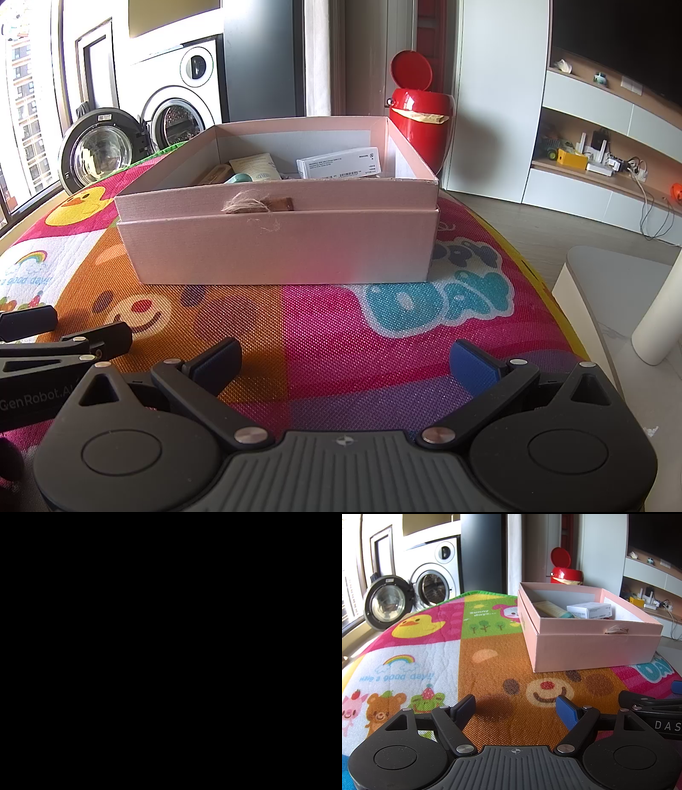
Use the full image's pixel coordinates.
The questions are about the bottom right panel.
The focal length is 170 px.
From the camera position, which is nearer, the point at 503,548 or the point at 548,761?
the point at 548,761

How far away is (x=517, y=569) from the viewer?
109.6cm

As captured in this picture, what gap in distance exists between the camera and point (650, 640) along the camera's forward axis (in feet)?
0.603

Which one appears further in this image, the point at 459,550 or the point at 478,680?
the point at 459,550

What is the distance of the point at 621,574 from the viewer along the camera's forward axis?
1.269 meters

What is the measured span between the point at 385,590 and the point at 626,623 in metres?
1.640

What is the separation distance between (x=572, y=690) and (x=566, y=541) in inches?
67.61

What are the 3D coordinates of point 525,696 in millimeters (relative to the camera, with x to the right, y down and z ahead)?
(14, 45, 170)

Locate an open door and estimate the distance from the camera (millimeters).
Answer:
(388, 602), 1215 millimeters

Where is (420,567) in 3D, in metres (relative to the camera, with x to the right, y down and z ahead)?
(-0.775, -0.724, 1.167)

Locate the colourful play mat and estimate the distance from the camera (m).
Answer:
(423, 649), 0.247 m

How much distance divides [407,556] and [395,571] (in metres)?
0.275

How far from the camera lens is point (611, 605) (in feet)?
0.939

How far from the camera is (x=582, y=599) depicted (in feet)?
1.135

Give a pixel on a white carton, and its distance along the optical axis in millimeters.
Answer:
(589, 610), 275 millimeters

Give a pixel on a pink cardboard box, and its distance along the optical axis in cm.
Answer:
[595, 649], 18.4 cm

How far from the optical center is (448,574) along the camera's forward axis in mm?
1181

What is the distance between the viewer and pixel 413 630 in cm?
29.9

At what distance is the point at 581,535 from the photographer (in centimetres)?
121.2

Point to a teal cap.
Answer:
(566,615)

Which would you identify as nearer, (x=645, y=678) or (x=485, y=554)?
(x=645, y=678)

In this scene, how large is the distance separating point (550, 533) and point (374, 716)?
1497 millimetres
